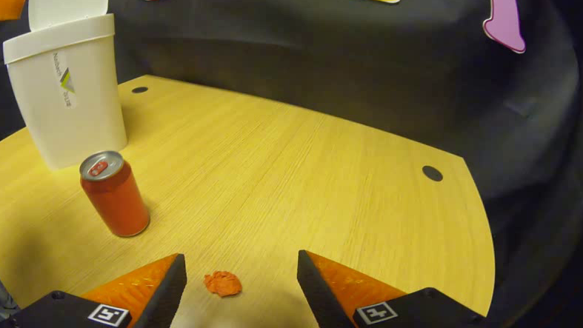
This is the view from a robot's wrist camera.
### What is the direct line distance between the spot at pixel (131, 45) and the bin seen at (67, 90)? A rough figure will do.
~18 inches

### From where this photo was taken, how far away is the crumpled orange paper seen at (222, 283)? A rough figure will do.
~8 inches

### How far is the spot at pixel (156, 152) away from the pop can seen at (114, 195)? A rough figure will do.
~8 inches

### Between the pop can seen at (114, 195) and the spot at pixel (411, 57), which is further from where the shot was taken?
The spot at pixel (411, 57)

